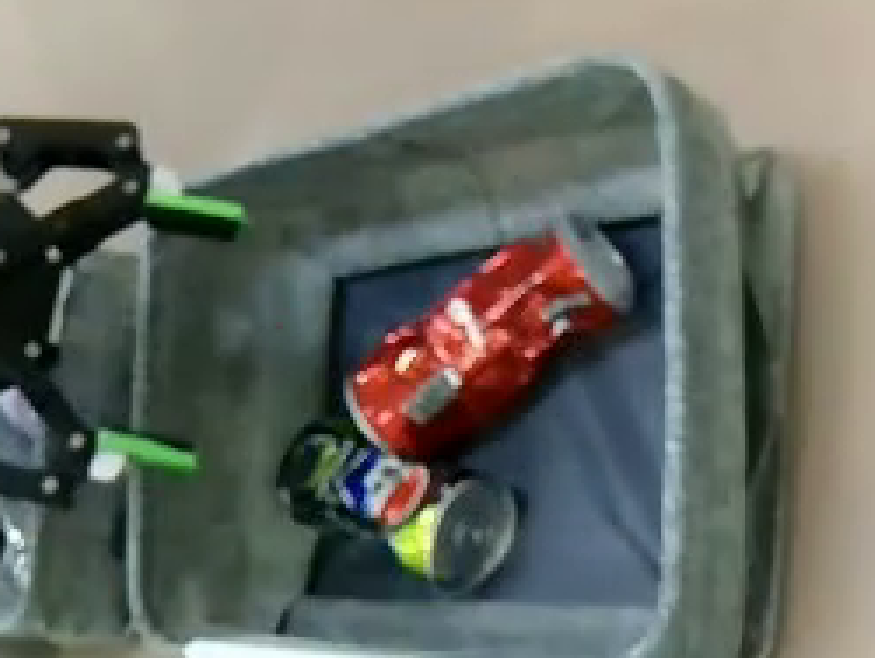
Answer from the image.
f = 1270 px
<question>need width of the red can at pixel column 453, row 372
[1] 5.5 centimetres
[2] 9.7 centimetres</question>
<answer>[1] 5.5 centimetres</answer>
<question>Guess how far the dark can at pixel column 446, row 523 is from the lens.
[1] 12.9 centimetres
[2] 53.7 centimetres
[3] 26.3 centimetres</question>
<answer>[2] 53.7 centimetres</answer>
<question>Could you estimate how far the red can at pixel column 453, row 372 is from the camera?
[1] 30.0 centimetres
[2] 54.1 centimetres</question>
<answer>[2] 54.1 centimetres</answer>
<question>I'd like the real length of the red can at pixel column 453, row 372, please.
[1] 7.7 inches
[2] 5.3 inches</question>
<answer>[2] 5.3 inches</answer>
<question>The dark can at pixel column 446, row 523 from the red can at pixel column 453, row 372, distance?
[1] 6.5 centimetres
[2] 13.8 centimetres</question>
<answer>[1] 6.5 centimetres</answer>
